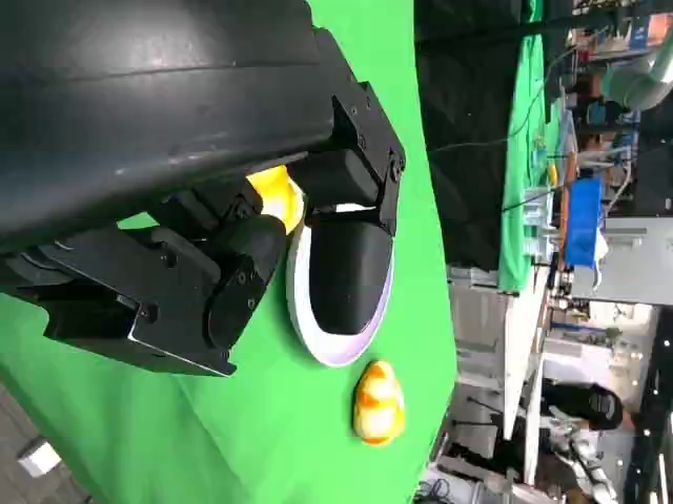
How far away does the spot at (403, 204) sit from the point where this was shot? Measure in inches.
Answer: 23.6
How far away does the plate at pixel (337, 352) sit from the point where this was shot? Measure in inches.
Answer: 17.3
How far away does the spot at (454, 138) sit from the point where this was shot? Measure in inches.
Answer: 38.6
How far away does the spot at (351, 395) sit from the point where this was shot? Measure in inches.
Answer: 19.8
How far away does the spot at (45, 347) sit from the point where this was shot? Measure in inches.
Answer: 8.3
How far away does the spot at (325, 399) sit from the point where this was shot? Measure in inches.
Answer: 17.8
